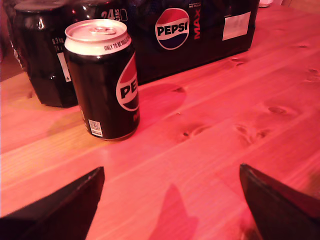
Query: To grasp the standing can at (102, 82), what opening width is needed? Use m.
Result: About 0.061 m
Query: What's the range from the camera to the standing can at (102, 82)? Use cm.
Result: About 20.3 cm
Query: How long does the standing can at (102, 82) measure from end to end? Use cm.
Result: About 12.4 cm
